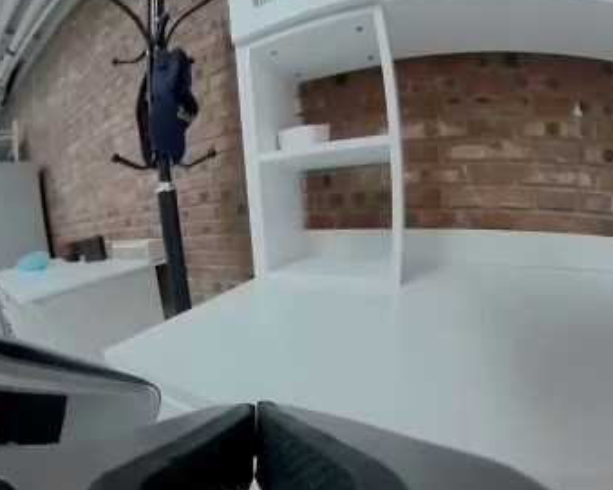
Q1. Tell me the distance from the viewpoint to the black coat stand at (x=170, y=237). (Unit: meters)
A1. about 0.657 meters

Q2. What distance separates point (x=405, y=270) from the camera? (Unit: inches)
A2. about 23.4 inches

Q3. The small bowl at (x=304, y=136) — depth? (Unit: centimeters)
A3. about 57.6 centimeters

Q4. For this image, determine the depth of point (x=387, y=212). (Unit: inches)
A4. about 30.3 inches

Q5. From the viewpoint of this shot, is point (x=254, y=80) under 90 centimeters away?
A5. yes

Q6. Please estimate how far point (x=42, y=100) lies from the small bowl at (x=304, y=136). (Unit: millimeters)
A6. about 2443 millimeters

